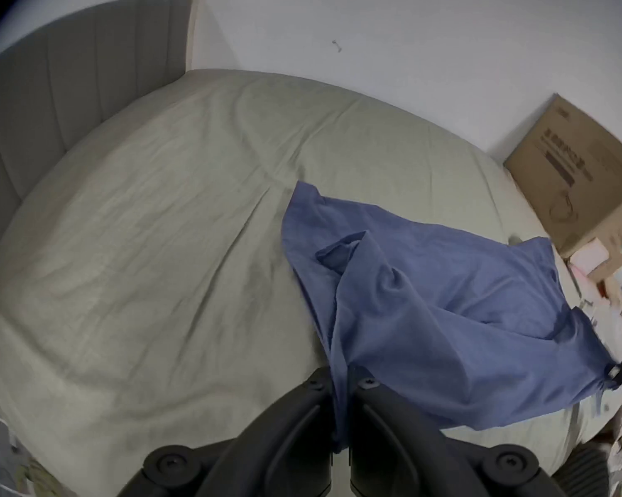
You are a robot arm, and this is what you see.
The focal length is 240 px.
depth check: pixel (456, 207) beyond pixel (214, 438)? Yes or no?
yes

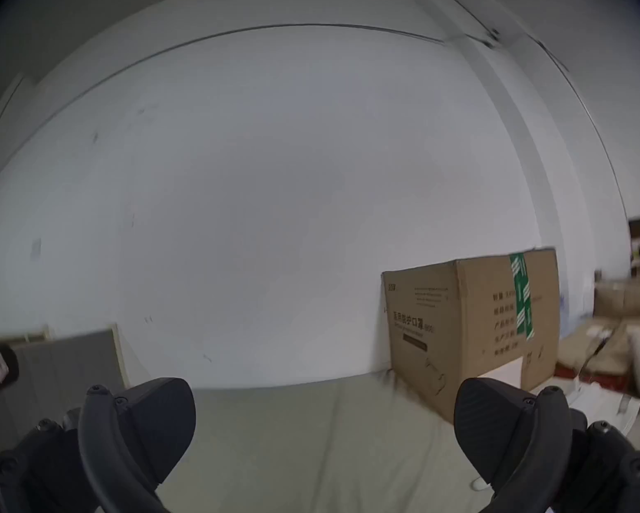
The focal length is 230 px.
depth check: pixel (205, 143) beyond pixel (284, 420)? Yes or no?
yes

